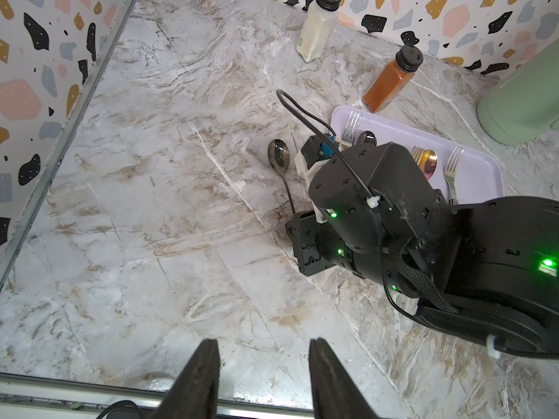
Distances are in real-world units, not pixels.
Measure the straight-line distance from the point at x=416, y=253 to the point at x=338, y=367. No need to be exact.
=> I'd say 0.11 meters.
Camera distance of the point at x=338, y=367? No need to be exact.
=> That's 0.08 meters.
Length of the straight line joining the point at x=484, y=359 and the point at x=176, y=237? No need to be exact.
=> Around 0.52 meters.
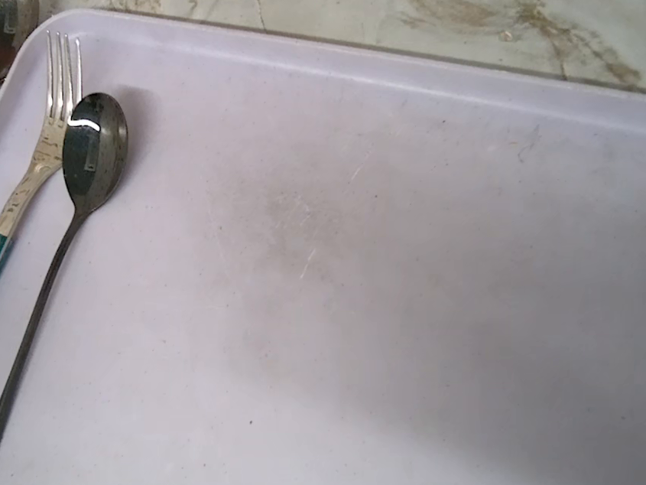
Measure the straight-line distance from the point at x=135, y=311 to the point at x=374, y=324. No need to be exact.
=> I'd say 0.11 meters.
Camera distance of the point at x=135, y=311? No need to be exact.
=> That's 0.23 meters.
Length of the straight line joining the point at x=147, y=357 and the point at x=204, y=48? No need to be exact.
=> Around 0.15 meters.
